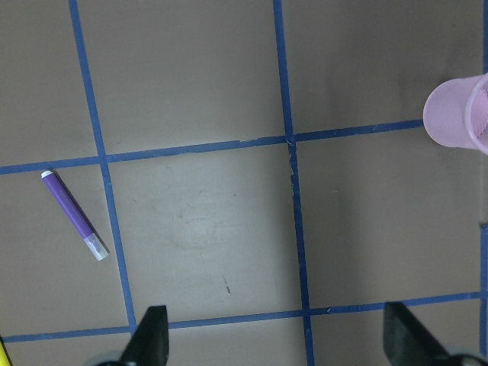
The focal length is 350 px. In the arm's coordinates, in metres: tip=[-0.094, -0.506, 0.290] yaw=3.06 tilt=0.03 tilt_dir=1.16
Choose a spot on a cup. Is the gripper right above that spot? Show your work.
Cup: pixel (456, 107)
Where the gripper would land: (259, 196)
Error right in the image ≈ 0.198 m
Error up in the image ≈ 0.103 m
Image right, in the arm's axes = (cos(yaw), sin(yaw)) = (cos(3.06), sin(3.06)) = (-0.997, 0.082)
Image up, in the arm's axes = (-sin(yaw), cos(yaw)) = (-0.082, -0.997)
Move = error right × image right + error up × image up = 0.198 × (-0.997, 0.082) + 0.103 × (-0.082, -0.997) = (-0.206, -0.086) m
Goal = tip + move = (-0.094, -0.506) + (-0.206, -0.086) = (-0.300, -0.592) m
Distance to move = √((-0.206)² + (-0.086)²) = 0.223 m
Lined up (within 0.02 m)? 0.223 ≥ 0.02, so no
